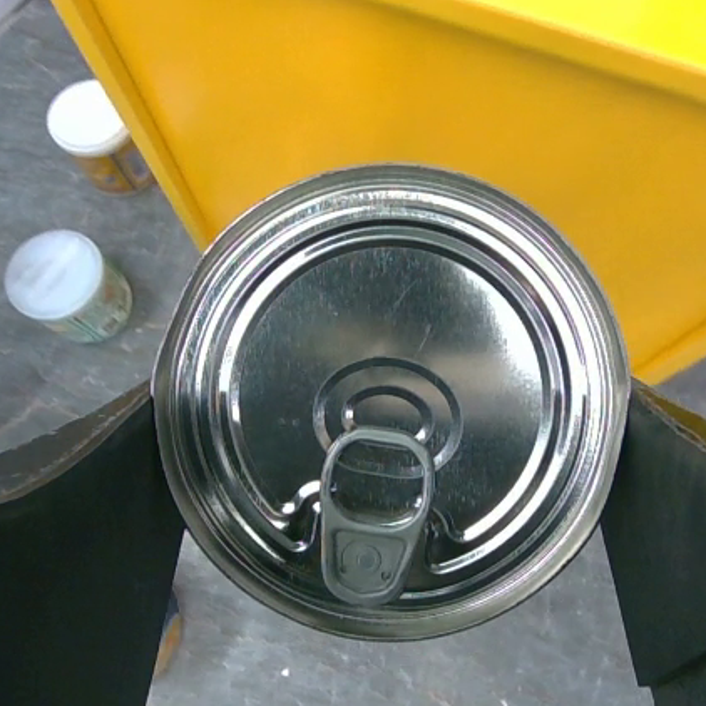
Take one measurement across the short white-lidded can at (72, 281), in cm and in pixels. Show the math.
Actual size ≈ 6.6 cm
Opposite edges: (48, 327), (93, 243)
Size in the image = √((93 − 48)² + (327 − 243)²) = 95 px
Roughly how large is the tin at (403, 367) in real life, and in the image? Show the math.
Actual size ≈ 8.2 cm
Opposite edges: (308, 624), (474, 179)
Size in the image = √((474 − 308)² + (624 − 179)²) = 475 px
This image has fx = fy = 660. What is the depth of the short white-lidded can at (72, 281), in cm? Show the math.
Distance = focal length × actual size / size in the image = 660 × 6.6 / 95 = 45.9 cm
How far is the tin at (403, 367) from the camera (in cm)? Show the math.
Distance = focal length × actual size / size in the image = 660 × 8.2 / 475 = 11.4 cm
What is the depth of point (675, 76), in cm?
19.9
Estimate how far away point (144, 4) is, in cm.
26.3
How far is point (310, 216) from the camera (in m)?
0.116
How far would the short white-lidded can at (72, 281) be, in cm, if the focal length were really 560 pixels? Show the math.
Distance = focal length × actual size / size in the image = 560 × 6.6 / 95 = 38.9 cm
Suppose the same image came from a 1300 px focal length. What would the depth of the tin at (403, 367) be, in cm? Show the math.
Distance = focal length × actual size / size in the image = 1300 × 8.2 / 475 = 22.4 cm
